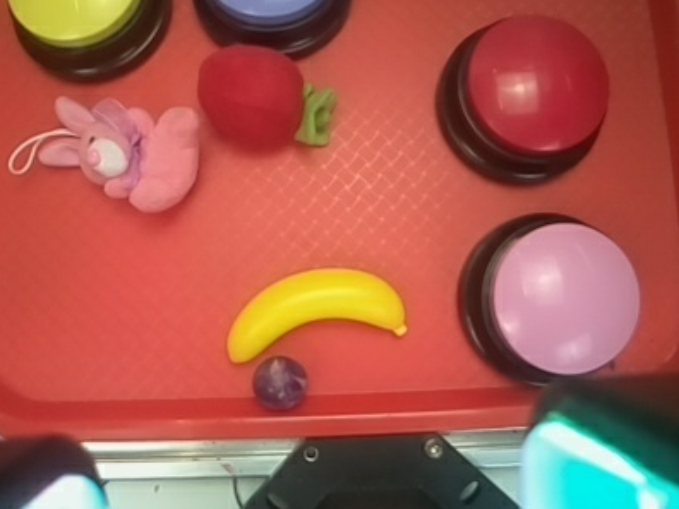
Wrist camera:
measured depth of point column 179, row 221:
11 in
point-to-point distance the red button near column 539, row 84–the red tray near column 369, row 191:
4 in
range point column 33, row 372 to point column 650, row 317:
13 in
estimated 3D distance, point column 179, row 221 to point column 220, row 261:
1 in
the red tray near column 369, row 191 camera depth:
12 in
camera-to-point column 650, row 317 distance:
12 in
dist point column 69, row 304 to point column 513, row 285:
9 in
